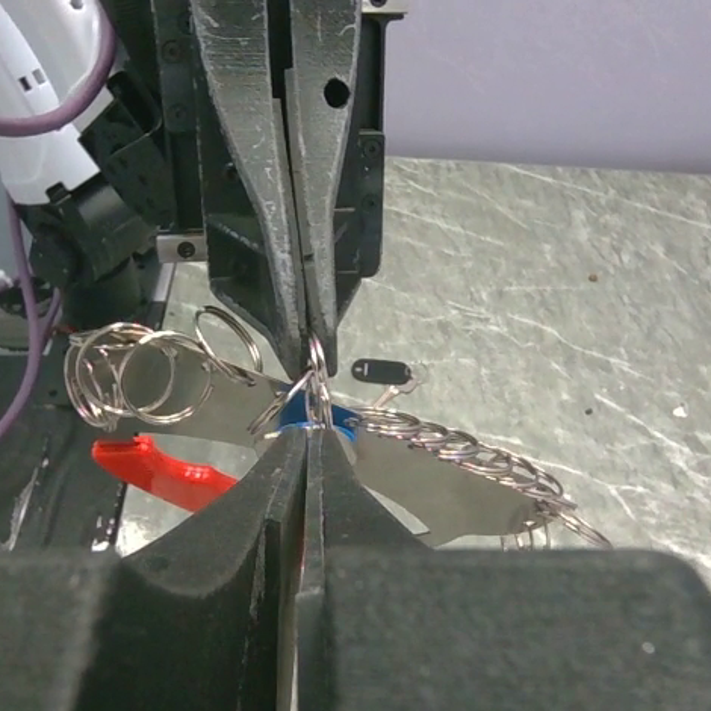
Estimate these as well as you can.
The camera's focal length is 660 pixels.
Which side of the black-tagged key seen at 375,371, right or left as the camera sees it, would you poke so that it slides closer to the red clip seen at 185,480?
Right
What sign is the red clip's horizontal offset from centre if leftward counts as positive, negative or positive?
Positive
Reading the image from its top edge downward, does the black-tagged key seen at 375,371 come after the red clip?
No
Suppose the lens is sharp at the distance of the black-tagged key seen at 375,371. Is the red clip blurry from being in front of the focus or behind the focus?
In front of the focus
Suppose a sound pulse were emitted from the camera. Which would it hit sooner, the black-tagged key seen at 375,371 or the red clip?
The red clip
